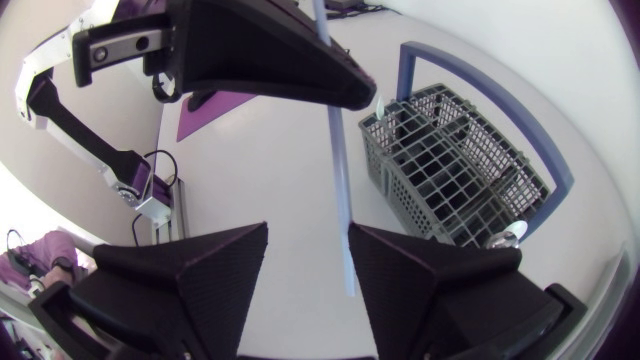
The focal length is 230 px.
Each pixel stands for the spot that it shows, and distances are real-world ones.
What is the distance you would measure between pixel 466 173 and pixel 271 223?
0.29m

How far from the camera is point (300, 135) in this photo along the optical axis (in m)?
0.45

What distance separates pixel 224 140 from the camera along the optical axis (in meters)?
0.52

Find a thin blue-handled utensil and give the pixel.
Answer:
[338, 150]

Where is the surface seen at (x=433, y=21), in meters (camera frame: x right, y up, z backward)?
(0.423, 0.508, -0.579)

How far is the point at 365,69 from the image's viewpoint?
0.53 meters

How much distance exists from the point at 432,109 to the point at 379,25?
59.9 cm

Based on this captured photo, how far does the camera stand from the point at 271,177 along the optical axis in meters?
0.41

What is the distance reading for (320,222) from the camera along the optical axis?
34.1 cm

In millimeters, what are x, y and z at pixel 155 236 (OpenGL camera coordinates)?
(-312, -136, -365)

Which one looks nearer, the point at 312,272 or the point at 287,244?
the point at 312,272

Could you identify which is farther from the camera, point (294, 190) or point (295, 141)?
point (295, 141)

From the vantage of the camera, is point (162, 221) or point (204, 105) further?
point (204, 105)

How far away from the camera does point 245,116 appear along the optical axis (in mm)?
544

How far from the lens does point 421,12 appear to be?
1.966ft

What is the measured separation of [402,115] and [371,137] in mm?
55

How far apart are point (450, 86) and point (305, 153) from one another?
36.0cm

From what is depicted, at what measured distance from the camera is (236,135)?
0.51 meters
